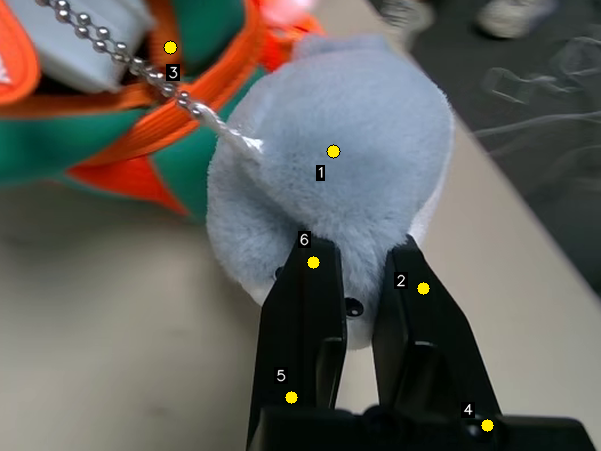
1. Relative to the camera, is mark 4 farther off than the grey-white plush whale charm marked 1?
no
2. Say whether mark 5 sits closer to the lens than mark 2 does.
yes
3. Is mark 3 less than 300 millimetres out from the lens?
yes
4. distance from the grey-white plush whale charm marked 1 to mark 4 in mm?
68
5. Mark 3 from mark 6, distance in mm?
94
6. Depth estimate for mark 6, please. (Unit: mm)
103
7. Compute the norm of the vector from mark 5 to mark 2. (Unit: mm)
39
